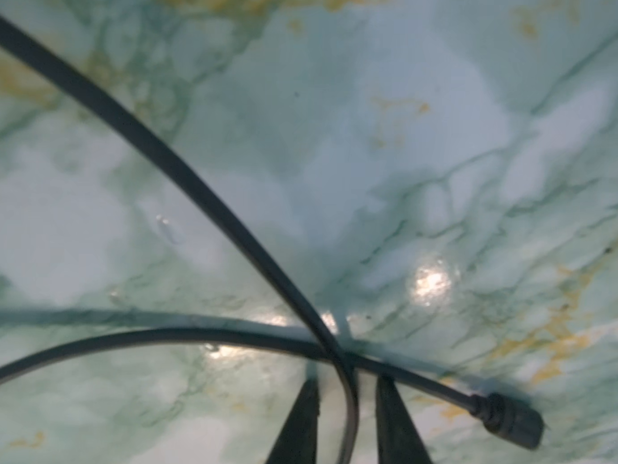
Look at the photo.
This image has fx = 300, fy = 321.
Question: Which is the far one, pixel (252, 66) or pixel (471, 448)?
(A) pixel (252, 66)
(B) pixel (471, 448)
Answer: (B)

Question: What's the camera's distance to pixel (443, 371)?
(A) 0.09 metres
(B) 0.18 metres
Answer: (A)

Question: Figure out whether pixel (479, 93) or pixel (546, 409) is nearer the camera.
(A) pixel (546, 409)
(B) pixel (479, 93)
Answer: (B)

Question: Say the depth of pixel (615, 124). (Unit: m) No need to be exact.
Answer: 0.06 metres.

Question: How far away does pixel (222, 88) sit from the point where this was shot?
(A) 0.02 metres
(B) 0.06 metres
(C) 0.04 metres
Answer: (B)

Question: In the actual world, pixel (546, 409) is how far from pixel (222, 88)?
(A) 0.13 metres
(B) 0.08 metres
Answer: (A)

